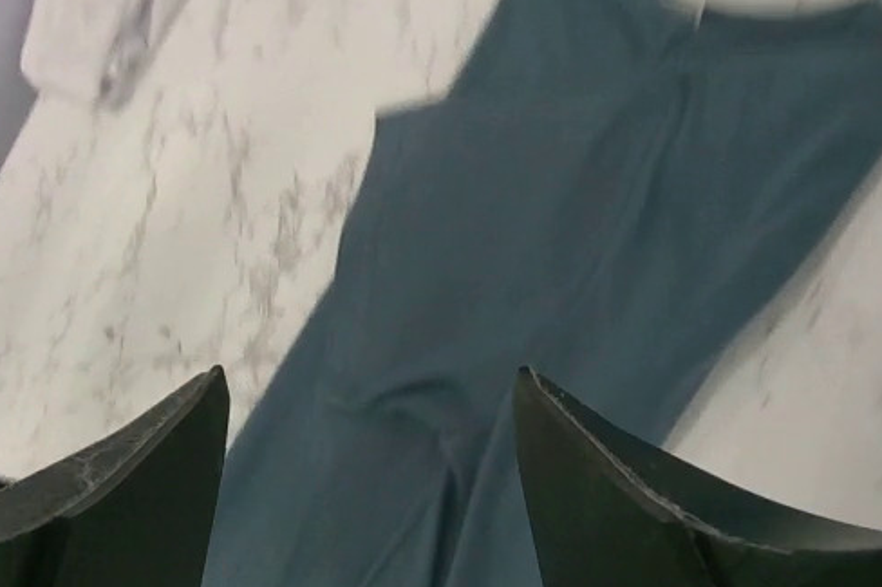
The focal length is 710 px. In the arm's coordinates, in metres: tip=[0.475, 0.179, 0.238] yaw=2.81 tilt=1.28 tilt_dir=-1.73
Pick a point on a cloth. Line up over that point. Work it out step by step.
Cloth: pixel (631, 163)
Where the gripper would land: (612, 482)
Gap right in the picture ~ 0.030 m
Gap up in the picture ~ 0.157 m
Picture right, in the arm's axes = (cos(yaw), sin(yaw)) = (cos(2.81), sin(2.81)) = (-0.946, 0.326)
Picture up, in the arm's axes = (-sin(yaw), cos(yaw)) = (-0.326, -0.946)
Move = gap right * picture right + gap up * picture up = 0.030 * (-0.946, 0.326) + 0.157 * (-0.326, -0.946) = (-0.080, -0.139) m
Goal = tip + move = (0.475, 0.179) + (-0.080, -0.139) = (0.395, 0.040) m
Distance to move = sqrt((-0.080)**2 + (-0.139)**2) = 0.160 m
Lined up already (within 0.02 m)? 0.160 >= 0.02, so no
